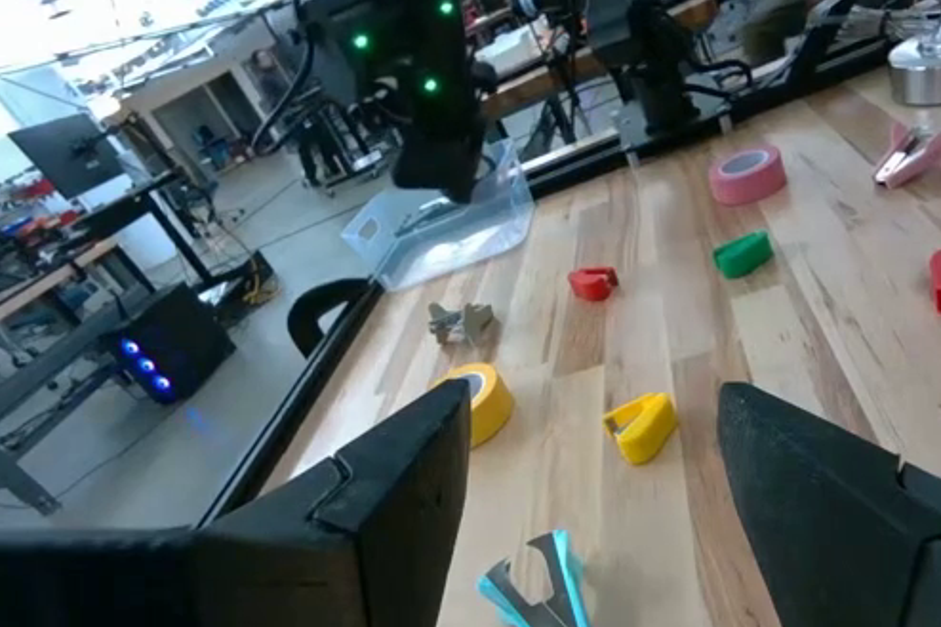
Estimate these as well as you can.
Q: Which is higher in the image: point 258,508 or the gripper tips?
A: the gripper tips
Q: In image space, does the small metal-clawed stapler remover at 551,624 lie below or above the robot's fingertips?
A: below
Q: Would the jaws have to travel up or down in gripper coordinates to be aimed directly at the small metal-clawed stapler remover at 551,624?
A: down
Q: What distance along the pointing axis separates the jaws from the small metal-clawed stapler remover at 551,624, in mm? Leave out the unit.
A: 98
